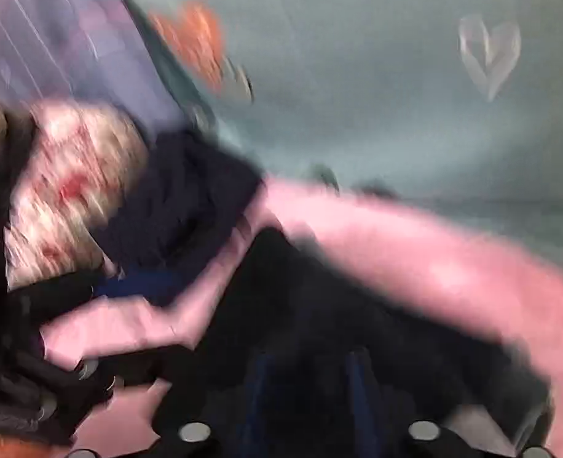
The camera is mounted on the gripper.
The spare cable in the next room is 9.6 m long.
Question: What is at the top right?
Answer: A pale heart shape

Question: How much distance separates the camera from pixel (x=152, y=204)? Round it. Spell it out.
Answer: Nineteen inches

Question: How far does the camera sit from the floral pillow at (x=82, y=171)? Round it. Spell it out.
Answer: Twenty-one inches

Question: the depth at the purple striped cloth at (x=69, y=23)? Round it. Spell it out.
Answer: Twenty-one inches

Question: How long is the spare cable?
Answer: The spare cable is 9.6 m long.

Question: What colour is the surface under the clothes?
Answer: Pink

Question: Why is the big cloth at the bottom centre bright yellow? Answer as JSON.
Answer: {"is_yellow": false, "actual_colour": "black"}

